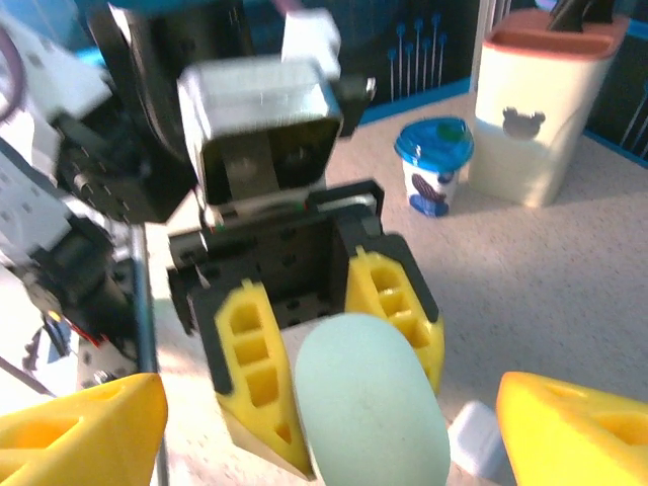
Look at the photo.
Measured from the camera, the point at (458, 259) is 49.1 cm away.
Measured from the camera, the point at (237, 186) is 12.9 cm away.
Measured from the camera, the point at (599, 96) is 63.0 cm away.
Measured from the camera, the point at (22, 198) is 34.9 cm away.
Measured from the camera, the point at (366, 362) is 11.9 cm away.
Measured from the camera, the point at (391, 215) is 56.3 cm away.
